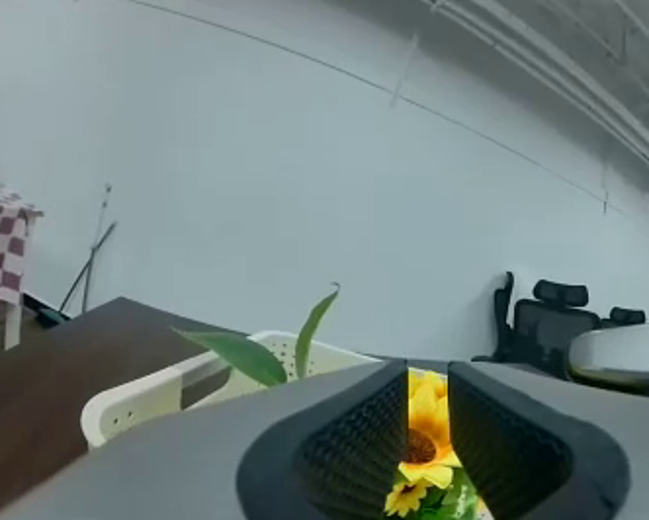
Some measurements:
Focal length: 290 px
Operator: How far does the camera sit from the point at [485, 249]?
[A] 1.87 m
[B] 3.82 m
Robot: [A]
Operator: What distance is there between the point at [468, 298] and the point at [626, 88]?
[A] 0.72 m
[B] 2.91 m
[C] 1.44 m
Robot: [B]
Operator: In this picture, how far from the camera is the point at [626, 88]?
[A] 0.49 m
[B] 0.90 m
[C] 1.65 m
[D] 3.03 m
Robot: [C]
